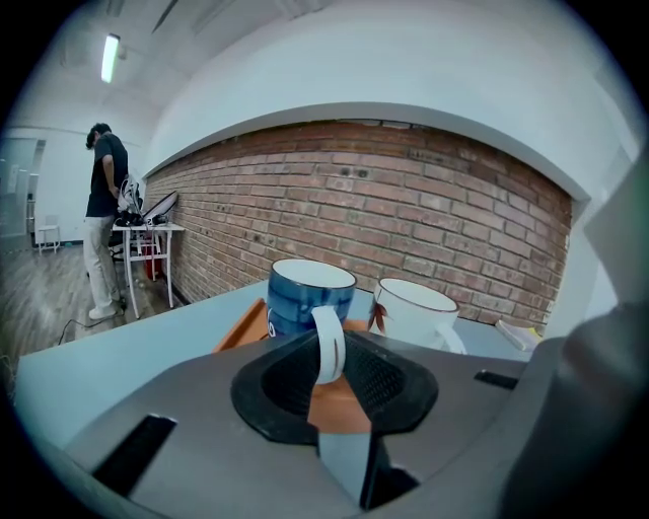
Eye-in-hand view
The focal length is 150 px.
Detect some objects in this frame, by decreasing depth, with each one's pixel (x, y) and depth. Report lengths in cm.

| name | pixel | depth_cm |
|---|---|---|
| white mug | [403, 310] | 10.0 |
| blue mug | [304, 295] | 9.0 |

